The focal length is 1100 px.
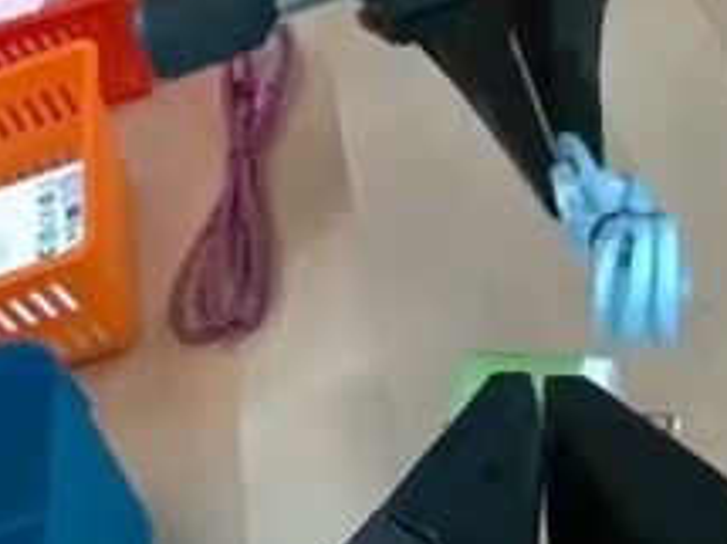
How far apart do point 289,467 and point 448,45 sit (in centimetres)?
13.2

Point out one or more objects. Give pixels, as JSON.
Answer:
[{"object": "maroon cord", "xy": [235, 201]}]

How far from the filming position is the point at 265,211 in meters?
0.396

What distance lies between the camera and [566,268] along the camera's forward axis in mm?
339

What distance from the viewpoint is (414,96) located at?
0.412 m

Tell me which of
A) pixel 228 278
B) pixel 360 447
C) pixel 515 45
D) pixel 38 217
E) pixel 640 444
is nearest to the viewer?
pixel 640 444

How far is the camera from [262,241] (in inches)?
14.99

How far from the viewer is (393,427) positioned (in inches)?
12.63

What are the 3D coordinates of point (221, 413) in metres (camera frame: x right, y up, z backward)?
(-0.044, -0.044, -0.344)

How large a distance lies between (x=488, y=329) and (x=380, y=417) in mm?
42

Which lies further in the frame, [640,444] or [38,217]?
[38,217]

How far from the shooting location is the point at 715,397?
0.969ft

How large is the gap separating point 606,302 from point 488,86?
6.6 cm

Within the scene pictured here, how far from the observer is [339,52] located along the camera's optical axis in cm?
44.5

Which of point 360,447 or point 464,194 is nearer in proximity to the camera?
point 360,447

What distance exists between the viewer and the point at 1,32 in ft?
1.403

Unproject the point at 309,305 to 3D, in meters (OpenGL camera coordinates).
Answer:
(-0.017, -0.011, -0.361)

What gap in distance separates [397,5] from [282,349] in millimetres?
130
